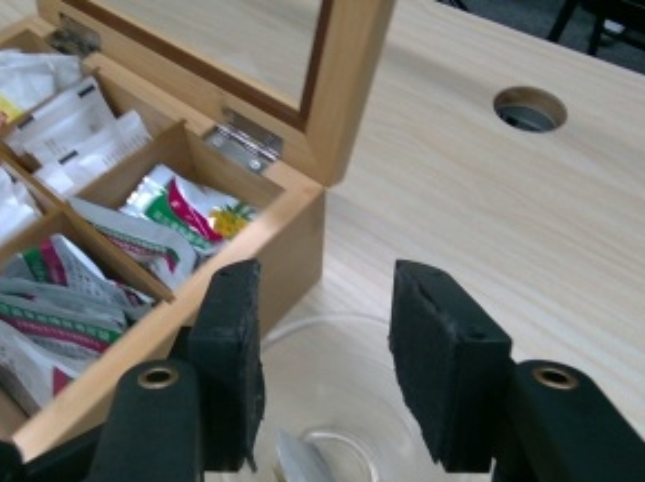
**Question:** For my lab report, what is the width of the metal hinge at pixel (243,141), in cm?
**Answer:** 1.8 centimetres, roughly.

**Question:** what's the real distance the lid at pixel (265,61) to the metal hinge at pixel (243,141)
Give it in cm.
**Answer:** Close to 18.8 centimetres.

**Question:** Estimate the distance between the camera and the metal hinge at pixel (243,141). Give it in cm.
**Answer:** It's roughly 22.5 centimetres from the lens.

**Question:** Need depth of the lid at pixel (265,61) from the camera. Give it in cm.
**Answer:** The depth is 38.2 centimetres.

